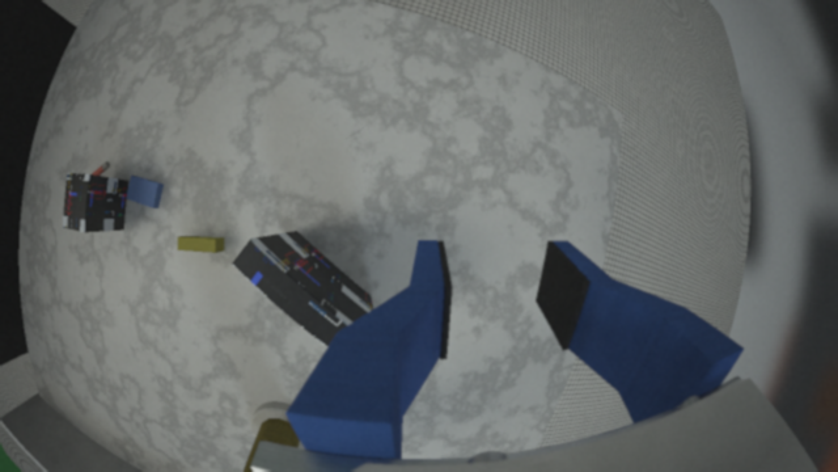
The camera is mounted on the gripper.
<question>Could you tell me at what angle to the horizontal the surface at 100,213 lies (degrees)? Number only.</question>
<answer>90</answer>
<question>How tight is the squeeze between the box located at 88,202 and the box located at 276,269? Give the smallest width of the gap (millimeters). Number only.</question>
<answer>266</answer>
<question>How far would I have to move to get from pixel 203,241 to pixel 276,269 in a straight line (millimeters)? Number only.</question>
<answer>192</answer>
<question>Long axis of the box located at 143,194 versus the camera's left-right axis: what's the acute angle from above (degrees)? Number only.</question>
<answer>15</answer>
